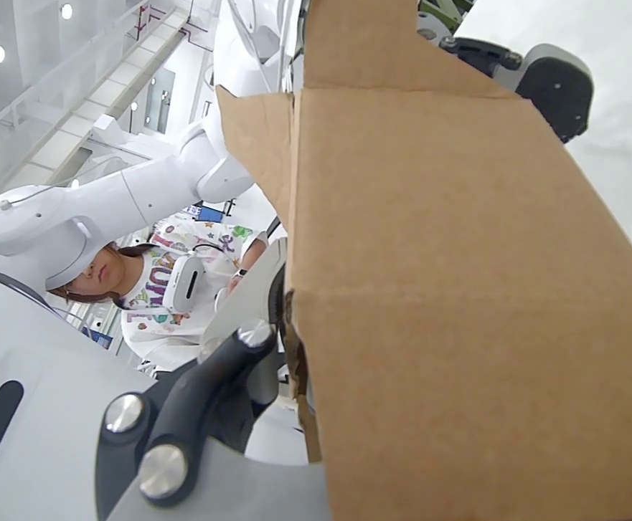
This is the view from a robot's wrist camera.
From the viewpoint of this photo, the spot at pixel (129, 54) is 222.5 inches away.
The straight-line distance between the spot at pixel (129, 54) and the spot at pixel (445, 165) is 295.7 inches.
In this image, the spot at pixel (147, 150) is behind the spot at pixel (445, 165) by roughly 207.6 inches.
